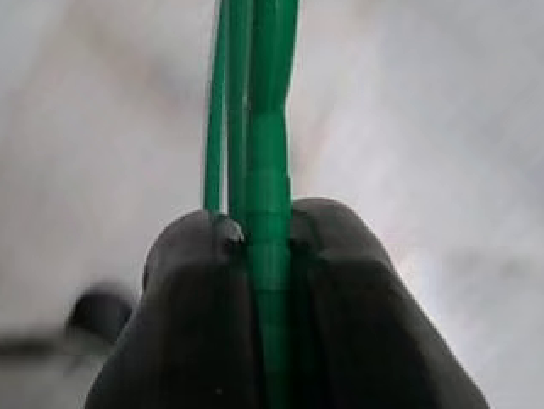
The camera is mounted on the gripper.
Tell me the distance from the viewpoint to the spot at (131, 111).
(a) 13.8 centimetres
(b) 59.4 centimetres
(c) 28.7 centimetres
b

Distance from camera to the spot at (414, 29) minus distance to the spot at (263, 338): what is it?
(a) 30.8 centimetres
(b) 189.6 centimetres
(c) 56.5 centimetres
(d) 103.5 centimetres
c

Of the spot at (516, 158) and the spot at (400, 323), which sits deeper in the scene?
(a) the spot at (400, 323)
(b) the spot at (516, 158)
b

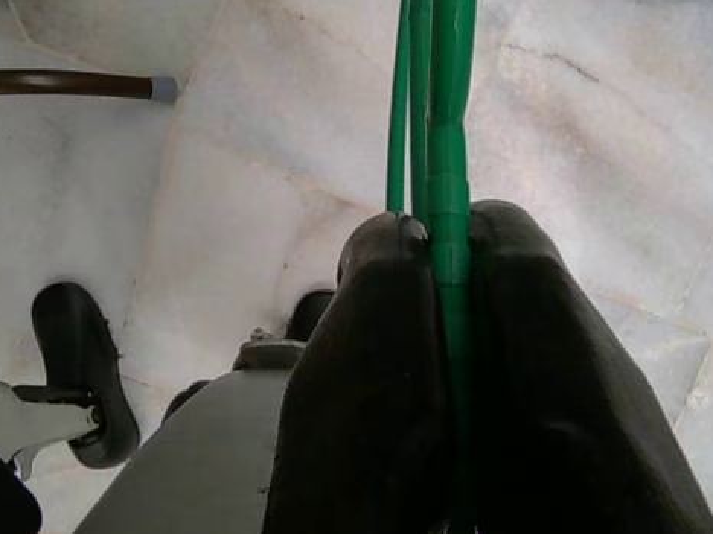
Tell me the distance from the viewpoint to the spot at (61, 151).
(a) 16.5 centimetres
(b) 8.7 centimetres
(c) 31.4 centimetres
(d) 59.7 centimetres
d

